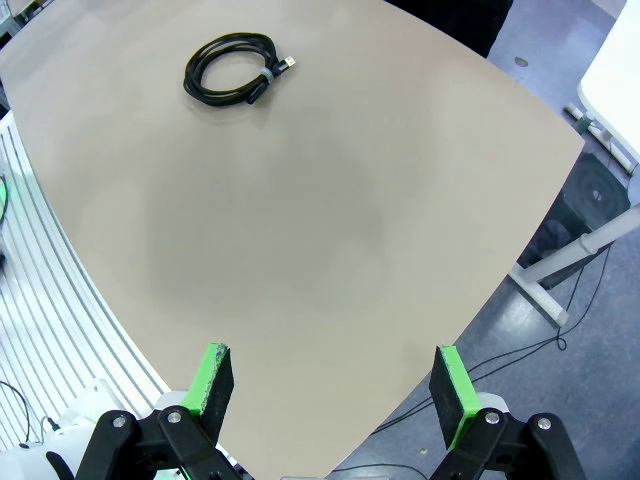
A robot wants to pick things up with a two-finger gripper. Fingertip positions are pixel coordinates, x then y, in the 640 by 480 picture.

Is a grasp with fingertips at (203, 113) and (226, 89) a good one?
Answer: Yes

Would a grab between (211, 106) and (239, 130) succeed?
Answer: No

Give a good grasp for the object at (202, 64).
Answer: [[256, 63], [283, 54]]

